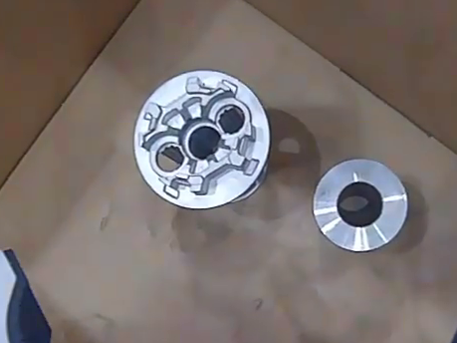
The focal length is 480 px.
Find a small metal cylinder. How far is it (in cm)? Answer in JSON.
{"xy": [359, 196], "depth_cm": 21.2}
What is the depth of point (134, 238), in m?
0.267
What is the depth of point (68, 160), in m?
0.275
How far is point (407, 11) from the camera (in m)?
0.163
